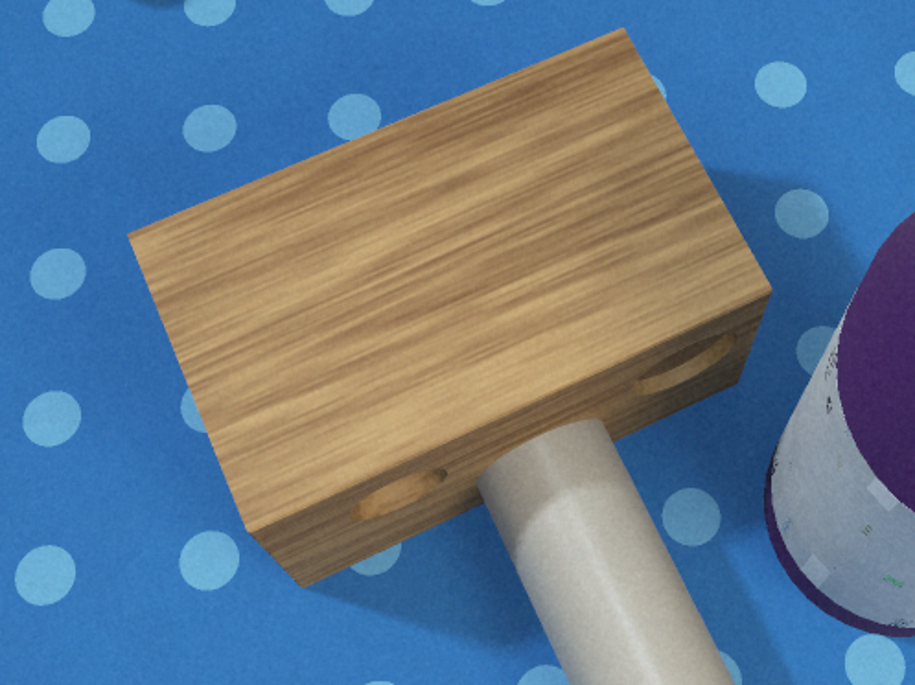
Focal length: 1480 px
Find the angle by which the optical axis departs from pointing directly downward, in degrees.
19 deg
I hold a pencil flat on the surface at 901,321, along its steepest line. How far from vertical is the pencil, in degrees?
28 deg
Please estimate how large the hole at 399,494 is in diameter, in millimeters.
23 mm
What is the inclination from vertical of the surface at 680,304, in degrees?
90 deg
